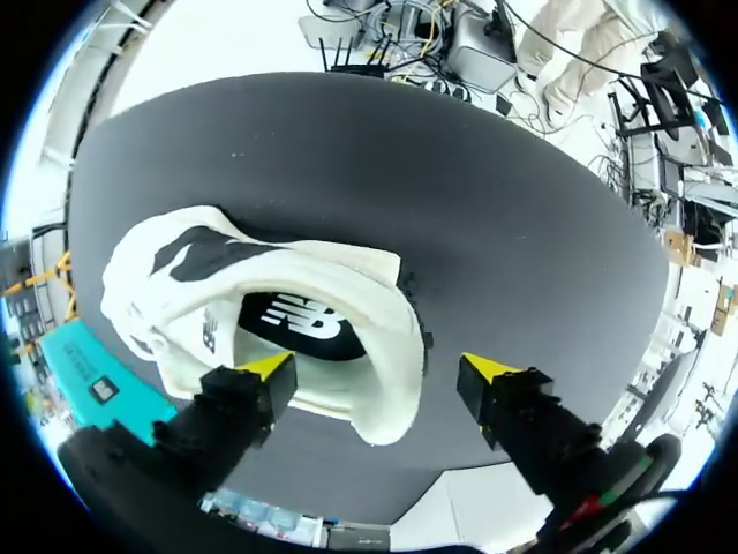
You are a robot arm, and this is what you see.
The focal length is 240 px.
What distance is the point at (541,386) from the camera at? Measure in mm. 60 mm
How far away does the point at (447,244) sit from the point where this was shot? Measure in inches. 7.0 in
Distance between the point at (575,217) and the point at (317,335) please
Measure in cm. 25.2 cm
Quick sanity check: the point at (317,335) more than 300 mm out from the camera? No
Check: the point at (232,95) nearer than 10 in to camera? Yes
